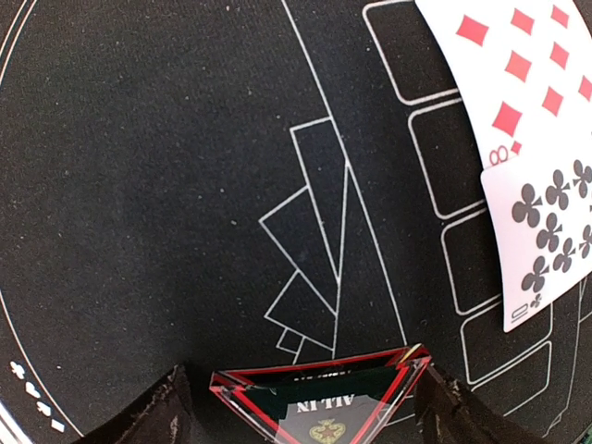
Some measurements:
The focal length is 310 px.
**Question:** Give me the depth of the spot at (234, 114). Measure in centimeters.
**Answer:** about 8.0 centimeters

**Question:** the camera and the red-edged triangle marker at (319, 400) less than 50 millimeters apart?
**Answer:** no

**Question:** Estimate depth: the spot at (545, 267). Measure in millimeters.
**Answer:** about 91 millimeters

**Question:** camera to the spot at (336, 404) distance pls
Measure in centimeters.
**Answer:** about 8.7 centimeters

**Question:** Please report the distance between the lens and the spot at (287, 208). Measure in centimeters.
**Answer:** about 8.5 centimeters

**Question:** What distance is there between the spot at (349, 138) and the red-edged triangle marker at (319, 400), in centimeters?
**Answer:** about 7.9 centimeters

